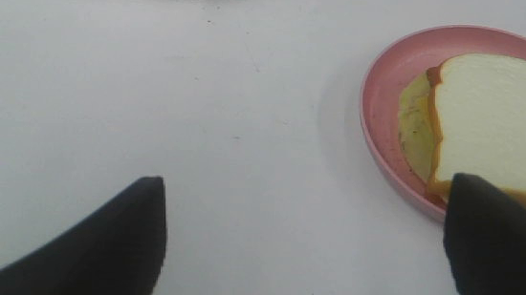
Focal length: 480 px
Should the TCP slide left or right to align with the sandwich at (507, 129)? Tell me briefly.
To bring the tool in line with the sandwich at (507, 129), nudge it right.
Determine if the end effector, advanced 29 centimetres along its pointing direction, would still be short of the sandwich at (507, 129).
nope
